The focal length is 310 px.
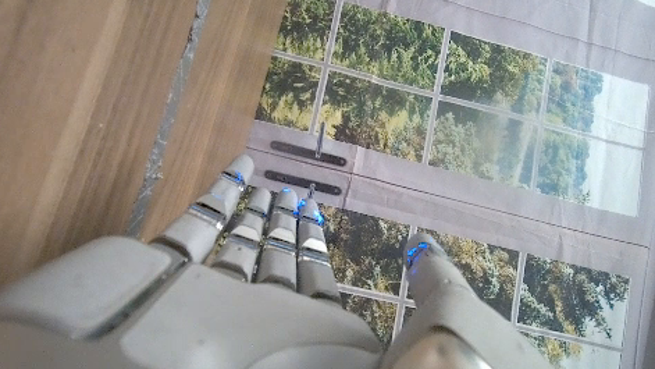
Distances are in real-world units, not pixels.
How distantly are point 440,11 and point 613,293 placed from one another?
1.773 ft

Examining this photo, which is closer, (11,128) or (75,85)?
(11,128)

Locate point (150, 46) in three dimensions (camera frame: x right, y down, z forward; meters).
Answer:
(-0.106, -0.075, 0.193)

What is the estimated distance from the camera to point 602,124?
56.8 cm

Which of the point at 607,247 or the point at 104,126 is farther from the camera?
the point at 607,247

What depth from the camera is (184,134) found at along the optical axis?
0.265 m

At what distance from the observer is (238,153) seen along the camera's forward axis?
45.6 cm

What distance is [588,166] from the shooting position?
0.555 meters

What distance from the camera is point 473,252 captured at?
1.684 feet

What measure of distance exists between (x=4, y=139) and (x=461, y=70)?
23.32 inches

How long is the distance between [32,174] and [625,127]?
79.6cm

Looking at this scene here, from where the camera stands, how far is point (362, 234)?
0.497 m

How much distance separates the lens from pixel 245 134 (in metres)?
0.468

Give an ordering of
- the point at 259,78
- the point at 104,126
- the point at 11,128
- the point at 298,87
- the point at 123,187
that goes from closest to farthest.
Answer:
the point at 11,128 → the point at 104,126 → the point at 123,187 → the point at 259,78 → the point at 298,87

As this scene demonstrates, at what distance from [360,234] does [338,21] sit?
13.32 inches

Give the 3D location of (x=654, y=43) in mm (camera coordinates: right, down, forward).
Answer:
(604, -237, 600)

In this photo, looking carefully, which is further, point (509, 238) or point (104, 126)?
point (509, 238)

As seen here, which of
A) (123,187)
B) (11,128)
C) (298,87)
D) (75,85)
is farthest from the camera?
(298,87)

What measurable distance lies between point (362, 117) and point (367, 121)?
11 millimetres

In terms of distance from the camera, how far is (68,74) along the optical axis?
0.452 feet

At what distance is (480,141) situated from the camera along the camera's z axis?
544mm

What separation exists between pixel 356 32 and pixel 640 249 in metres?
0.603

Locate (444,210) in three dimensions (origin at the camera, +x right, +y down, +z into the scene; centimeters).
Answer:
(19.5, 4.2, 51.9)
